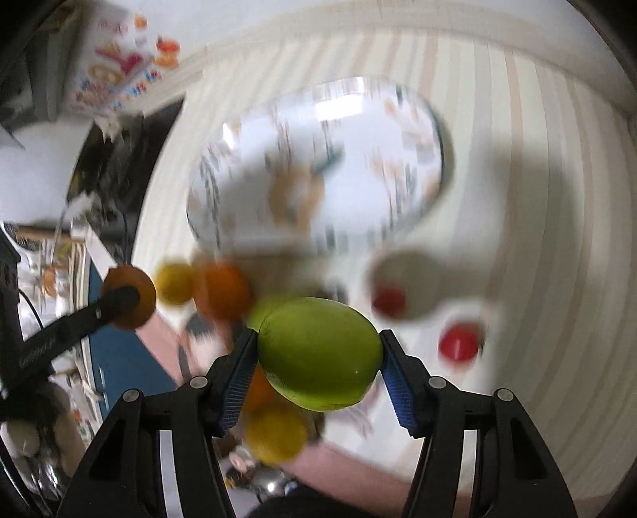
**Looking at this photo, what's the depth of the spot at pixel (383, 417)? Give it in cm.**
Roughly 17.5 cm.

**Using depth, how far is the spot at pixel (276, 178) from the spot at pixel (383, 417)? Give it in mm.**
Straight line: 238 mm.

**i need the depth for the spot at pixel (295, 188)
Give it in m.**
That's 0.216 m.

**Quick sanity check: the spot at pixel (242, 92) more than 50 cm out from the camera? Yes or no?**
No

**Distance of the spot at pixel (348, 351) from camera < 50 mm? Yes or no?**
No

